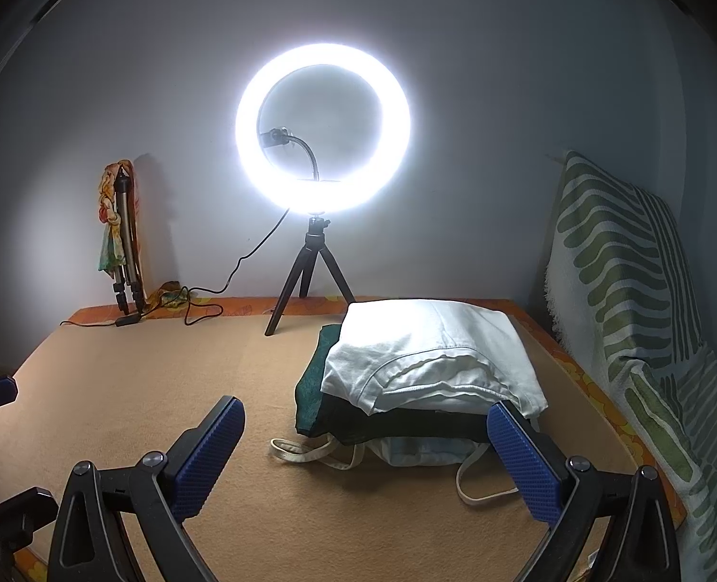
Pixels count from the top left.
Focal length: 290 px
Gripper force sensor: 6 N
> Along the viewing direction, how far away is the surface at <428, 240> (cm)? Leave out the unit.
61.3
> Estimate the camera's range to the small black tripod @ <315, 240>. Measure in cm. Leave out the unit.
47.6
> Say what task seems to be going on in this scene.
The gripper seems to be handling a pile of folded clothes or cloth items, perhaps to pick up or stack them.
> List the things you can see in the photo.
A lit ring light on a tripod, a folded tripod with a colorful cloth, a black cable, a stack of folded fabric, a green and white patterned cloth and black gripper fingers with blue pads are in view.
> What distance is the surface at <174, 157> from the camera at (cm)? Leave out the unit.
45.6
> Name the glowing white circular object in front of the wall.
It is a ring light that is switched on.
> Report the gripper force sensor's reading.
6 N
